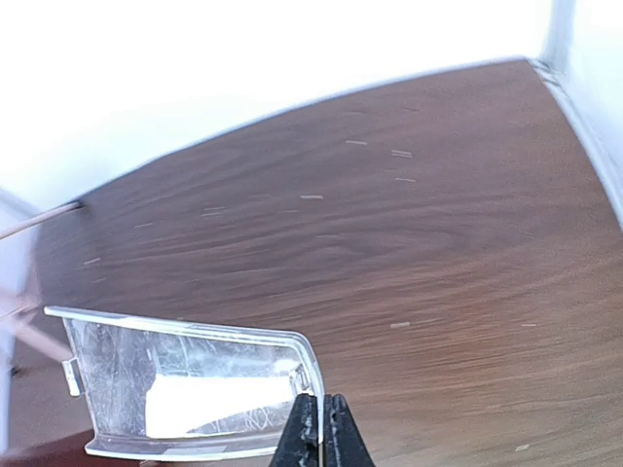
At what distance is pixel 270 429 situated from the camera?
0.106 metres

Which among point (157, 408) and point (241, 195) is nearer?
point (157, 408)

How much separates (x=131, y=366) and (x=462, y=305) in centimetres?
25.6

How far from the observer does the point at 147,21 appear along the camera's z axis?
0.318 m

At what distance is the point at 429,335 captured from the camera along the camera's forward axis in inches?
10.56

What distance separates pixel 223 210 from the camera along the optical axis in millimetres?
418

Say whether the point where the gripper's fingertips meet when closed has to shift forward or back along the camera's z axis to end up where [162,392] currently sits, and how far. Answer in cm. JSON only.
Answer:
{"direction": "forward", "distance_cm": 2.4}

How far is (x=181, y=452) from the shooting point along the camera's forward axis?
0.108 metres

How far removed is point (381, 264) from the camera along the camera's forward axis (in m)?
0.312

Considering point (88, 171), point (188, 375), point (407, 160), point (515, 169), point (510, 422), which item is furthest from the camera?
point (88, 171)

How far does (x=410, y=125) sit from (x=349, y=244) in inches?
6.38

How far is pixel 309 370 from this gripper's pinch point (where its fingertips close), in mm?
17

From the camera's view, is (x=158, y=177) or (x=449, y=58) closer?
(x=449, y=58)

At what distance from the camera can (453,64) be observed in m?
0.384

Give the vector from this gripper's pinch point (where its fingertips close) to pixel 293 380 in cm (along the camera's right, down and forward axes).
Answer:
(-0.9, -0.3, 1.5)

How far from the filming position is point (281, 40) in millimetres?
363

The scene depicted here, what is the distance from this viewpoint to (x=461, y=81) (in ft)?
1.213

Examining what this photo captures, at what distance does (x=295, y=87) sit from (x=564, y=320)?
1.382 ft

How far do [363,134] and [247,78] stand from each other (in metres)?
0.178

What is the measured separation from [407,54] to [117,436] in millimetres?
471

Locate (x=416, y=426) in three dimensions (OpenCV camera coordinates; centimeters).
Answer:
(8.5, 16.5, 23.8)

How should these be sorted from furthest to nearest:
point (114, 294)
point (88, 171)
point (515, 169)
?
point (88, 171), point (114, 294), point (515, 169)

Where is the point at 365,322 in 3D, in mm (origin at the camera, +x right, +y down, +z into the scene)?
(46, 84, 294)

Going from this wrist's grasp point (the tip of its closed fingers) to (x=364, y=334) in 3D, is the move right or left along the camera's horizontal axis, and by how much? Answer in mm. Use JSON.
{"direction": "right", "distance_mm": 43}

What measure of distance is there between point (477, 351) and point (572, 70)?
39.6cm

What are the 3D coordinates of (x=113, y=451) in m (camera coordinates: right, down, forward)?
(-0.096, 0.104, 0.112)

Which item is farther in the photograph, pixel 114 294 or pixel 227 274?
pixel 114 294
